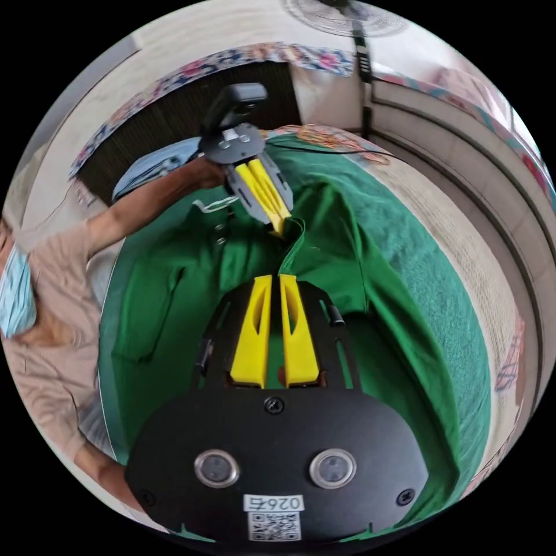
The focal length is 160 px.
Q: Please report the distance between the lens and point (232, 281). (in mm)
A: About 424 mm from the camera.
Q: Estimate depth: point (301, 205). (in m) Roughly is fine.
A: The camera is 0.52 m from point (301, 205).
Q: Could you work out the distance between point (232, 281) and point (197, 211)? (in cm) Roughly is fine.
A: I'd say 39 cm.
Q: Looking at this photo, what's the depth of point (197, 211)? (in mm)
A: Close to 577 mm.
